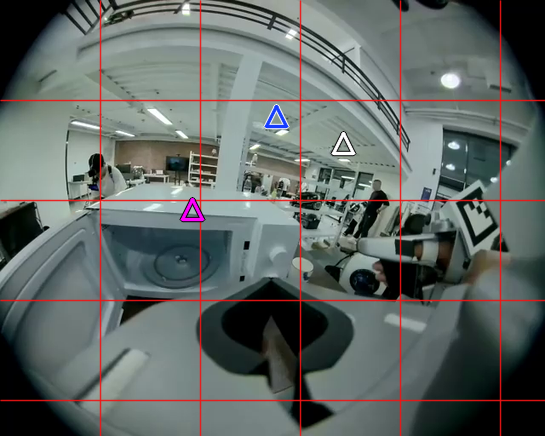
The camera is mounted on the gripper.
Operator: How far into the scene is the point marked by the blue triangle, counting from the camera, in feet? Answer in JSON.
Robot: {"estimate_ft": 8.1}
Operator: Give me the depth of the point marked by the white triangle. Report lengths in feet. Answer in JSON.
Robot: {"estimate_ft": 10.0}
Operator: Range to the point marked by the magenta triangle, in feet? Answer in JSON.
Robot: {"estimate_ft": 0.7}
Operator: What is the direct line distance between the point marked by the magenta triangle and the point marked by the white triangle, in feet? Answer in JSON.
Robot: {"estimate_ft": 13.7}
